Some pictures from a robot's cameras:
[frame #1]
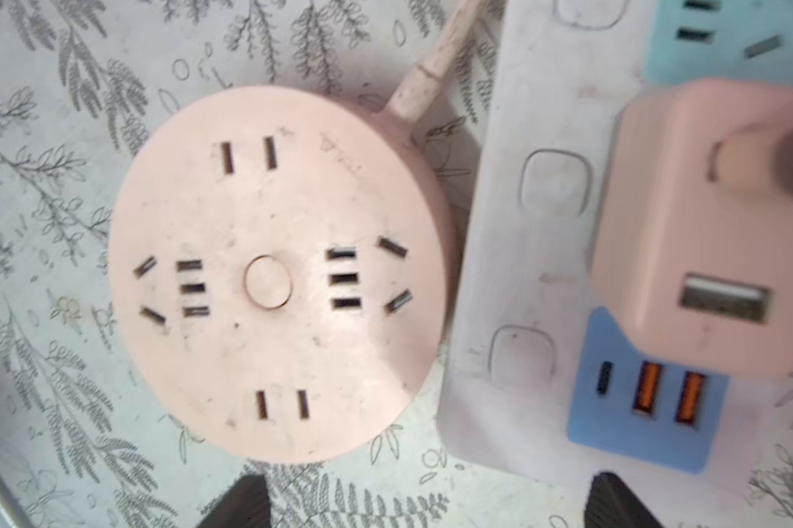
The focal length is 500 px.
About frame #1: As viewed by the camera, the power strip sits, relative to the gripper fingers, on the right.
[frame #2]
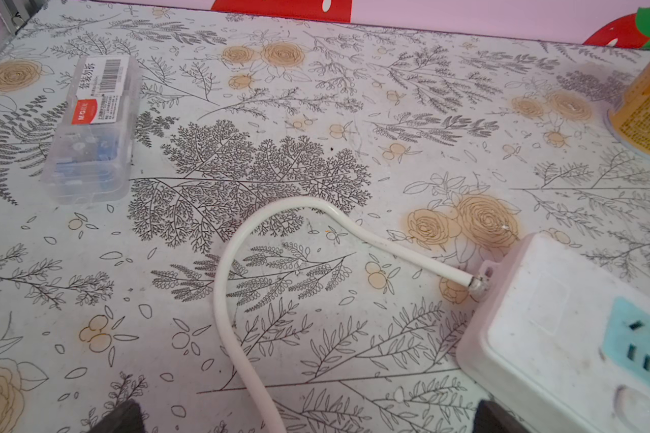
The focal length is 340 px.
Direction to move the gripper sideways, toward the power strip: right.
